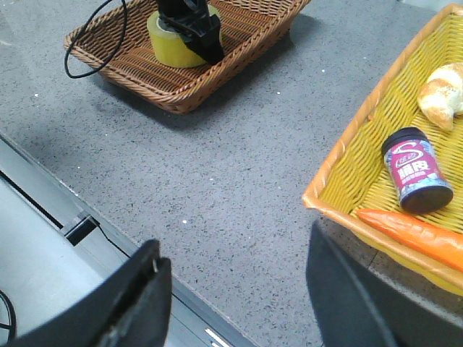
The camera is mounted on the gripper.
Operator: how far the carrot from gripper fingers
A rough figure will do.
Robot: 0.26 metres.
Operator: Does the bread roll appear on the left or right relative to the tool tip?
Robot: Right.
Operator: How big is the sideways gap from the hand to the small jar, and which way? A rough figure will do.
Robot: 0.18 metres to the right.
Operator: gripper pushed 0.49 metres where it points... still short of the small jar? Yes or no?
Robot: No.
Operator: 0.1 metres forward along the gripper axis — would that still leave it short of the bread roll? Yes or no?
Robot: Yes.
